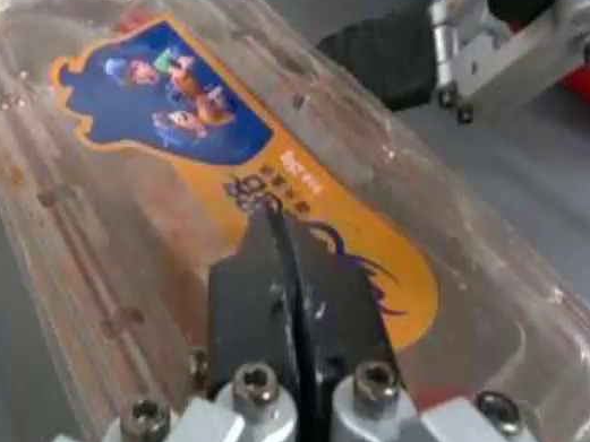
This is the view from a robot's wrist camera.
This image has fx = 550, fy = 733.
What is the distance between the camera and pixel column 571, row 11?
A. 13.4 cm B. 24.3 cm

A

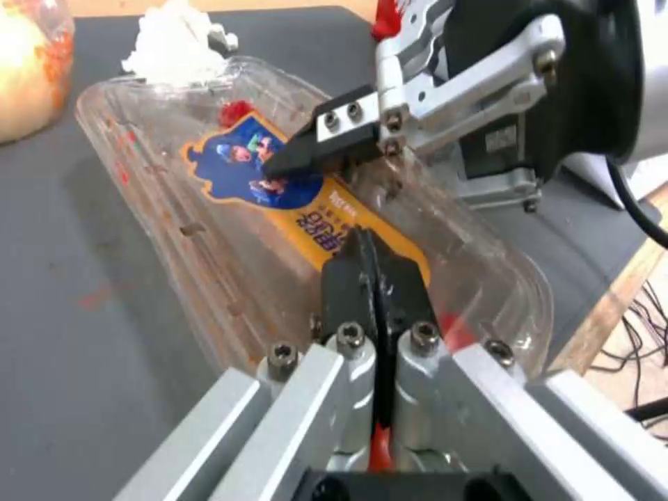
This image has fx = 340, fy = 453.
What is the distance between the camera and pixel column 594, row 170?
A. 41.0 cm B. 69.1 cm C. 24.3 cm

C

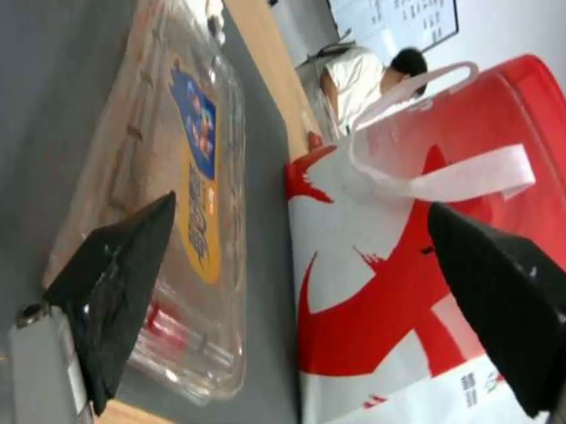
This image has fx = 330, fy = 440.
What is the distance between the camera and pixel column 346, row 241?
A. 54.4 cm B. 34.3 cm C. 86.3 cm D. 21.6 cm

B

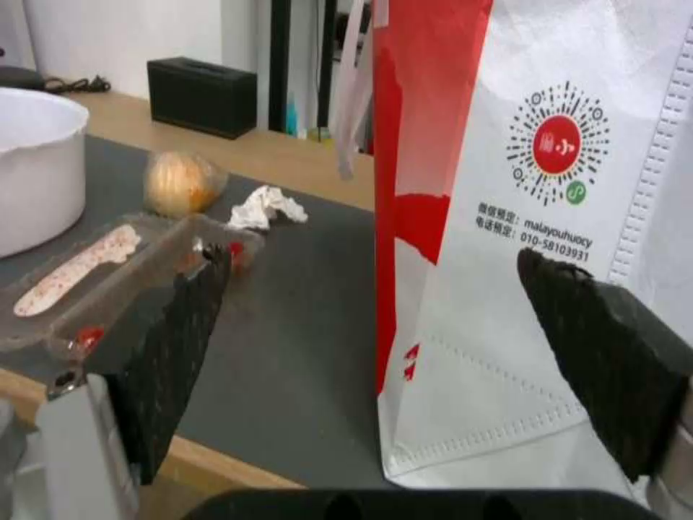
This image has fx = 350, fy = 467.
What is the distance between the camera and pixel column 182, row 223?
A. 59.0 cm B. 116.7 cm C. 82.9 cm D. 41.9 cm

D

